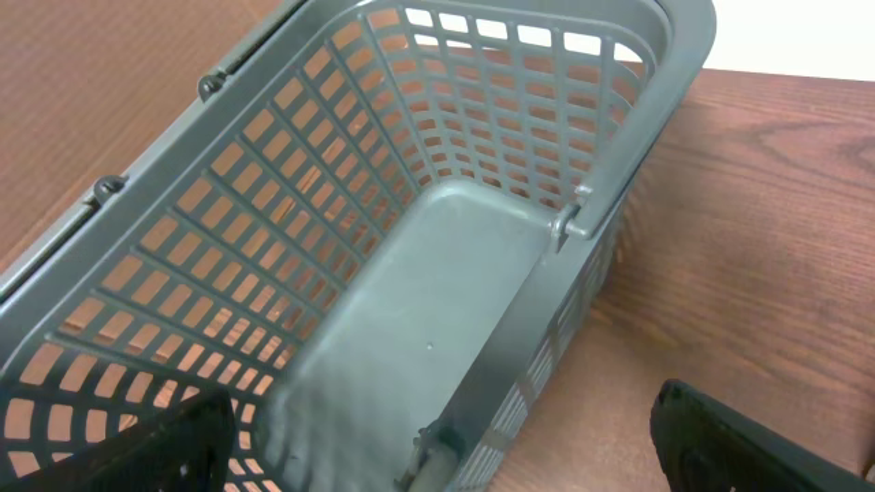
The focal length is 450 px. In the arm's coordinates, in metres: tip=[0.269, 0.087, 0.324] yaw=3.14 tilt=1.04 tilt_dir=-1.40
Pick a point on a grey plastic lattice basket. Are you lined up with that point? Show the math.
Grey plastic lattice basket: at (338, 258)
Spot straight below the gripper: (490, 445)
Error right in the image ≈ -0.182 m
Error up in the image ≈ 0.208 m
Image right, in the arm's axes = (cos(yaw), sin(yaw)) = (cos(3.14), sin(3.14)) = (-1.000, 0.002)
Image up, in the arm's axes = (-sin(yaw), cos(yaw)) = (-0.002, -1.000)
Move = error right · image right + error up · image up = -0.182 · (-1.000, 0.002) + 0.208 · (-0.002, -1.000) = (0.182, -0.208) m
Target = tip + move = (0.269, 0.087) + (0.182, -0.208) = (0.451, -0.121) m
Length of the move = √(0.182² + (-0.208)²) = 0.276 m
Lined up (within 0.02 m)? 0.276 ≥ 0.02, so no
